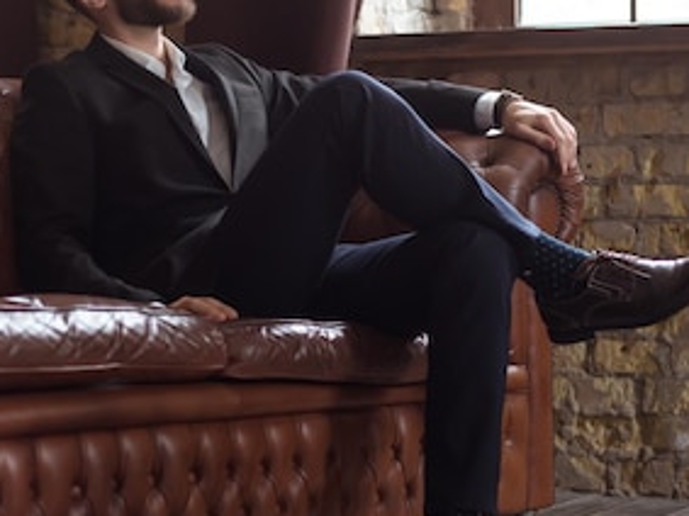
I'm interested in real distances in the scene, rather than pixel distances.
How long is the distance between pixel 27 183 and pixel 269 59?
112 centimetres

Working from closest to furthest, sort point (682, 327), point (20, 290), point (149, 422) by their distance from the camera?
1. point (149, 422)
2. point (20, 290)
3. point (682, 327)

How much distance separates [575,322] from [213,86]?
945 millimetres

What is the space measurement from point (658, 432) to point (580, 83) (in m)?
0.80

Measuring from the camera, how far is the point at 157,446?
9.72ft

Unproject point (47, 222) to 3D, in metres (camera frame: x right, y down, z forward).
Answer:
(-0.52, -0.06, 3.31)

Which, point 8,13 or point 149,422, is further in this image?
point 8,13

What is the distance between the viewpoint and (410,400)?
3.45 metres

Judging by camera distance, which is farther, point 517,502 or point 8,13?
point 8,13

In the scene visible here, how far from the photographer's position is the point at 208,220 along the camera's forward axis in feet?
11.4

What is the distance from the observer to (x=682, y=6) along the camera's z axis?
14.4 feet

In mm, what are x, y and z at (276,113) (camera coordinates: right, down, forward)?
(-133, -283, 3727)

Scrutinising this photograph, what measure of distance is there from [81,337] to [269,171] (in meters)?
0.54

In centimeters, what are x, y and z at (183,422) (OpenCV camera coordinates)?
(-25, 26, 301)

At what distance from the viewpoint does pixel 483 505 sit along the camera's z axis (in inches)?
115

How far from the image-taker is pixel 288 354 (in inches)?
124

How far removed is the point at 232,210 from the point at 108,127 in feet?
1.15

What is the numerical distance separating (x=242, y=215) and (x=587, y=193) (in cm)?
133

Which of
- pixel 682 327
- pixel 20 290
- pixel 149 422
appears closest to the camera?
pixel 149 422

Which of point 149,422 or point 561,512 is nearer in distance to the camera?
point 149,422

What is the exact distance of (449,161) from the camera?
123 inches

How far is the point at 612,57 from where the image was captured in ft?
13.9

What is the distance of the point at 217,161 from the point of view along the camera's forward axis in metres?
3.58
